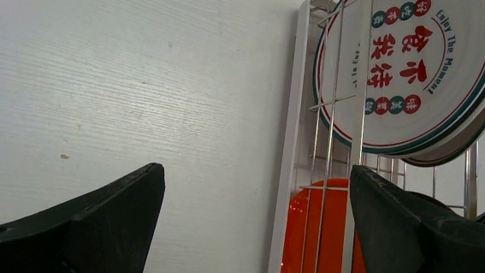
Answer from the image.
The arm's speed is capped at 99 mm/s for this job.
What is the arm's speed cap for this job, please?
99 mm/s
How far does the hand have to reach forward to get level with the point at <321, 259>? Reply in plain English.
Close to 1.2 in.
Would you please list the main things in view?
Wire rack, patterned paper-plate-like discs, red-orange item, pale surface, dark gripper fingers
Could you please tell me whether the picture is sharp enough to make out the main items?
Yes, the main items are reasonably clear, though the image is a little soft and grainy.
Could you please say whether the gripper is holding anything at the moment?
No, the gripper's fingers are wide apart and nothing is held between them.
what sideways move puts the gripper in line with the point at <321, 259>? Reply in plain English.
Should be 2.3 in right.
